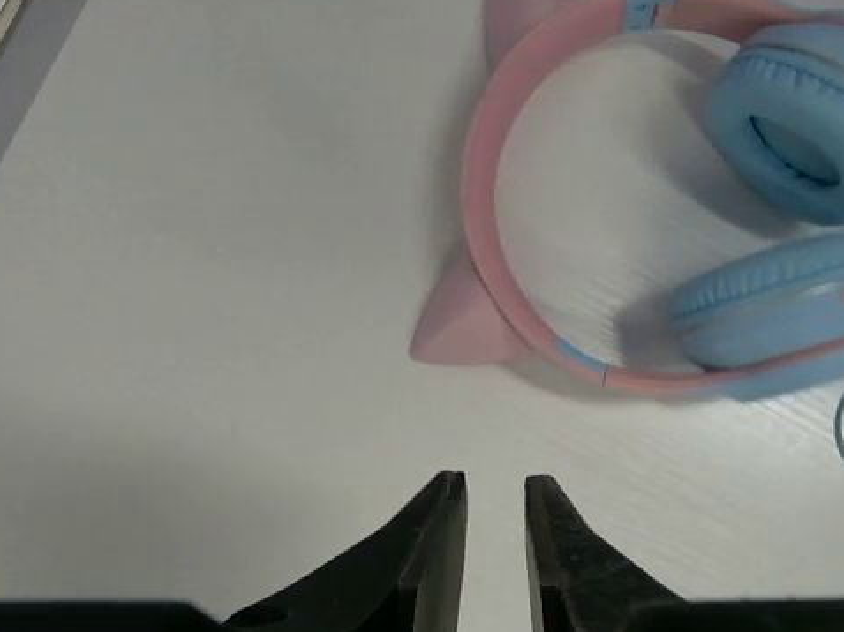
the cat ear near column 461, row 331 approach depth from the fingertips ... 12 cm
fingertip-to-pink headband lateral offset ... 9 cm right
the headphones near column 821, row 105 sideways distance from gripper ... 11 cm right
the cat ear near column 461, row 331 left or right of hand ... left
